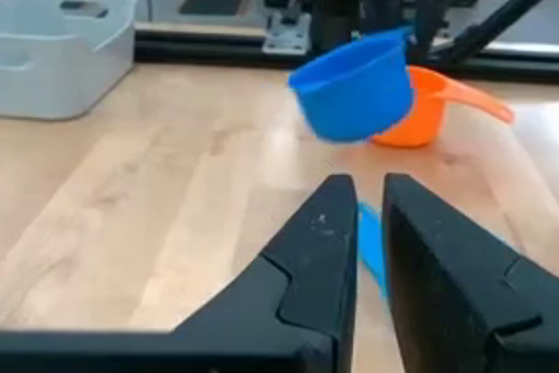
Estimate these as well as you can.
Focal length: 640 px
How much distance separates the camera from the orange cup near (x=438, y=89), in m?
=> approx. 0.566 m
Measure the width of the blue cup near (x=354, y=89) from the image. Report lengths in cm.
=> approx. 7.1 cm
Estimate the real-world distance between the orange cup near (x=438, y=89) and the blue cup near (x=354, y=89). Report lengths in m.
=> approx. 0.191 m
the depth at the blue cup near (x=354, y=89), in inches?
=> approx. 15.6 in
